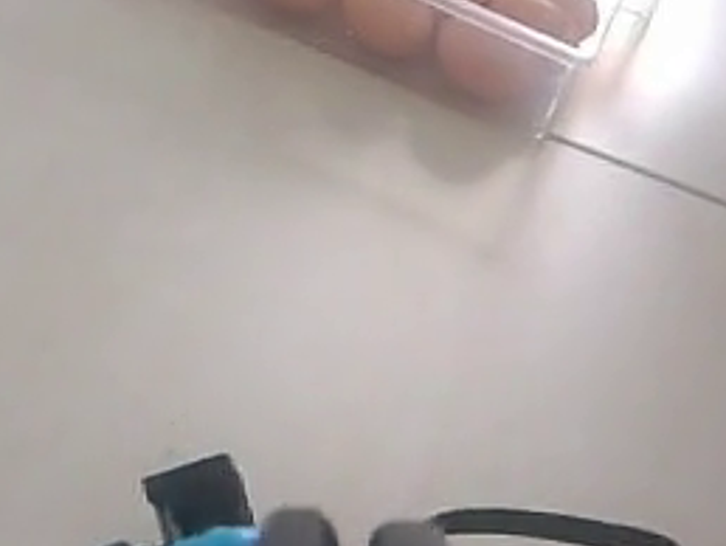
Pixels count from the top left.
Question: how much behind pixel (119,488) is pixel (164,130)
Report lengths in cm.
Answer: 15.8 cm more distance.

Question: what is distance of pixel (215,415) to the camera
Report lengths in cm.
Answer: I'd estimate 49.0 cm.

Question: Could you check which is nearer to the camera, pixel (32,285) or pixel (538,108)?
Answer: Looks like pixel (32,285).

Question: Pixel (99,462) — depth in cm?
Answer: The depth is 46.0 cm.

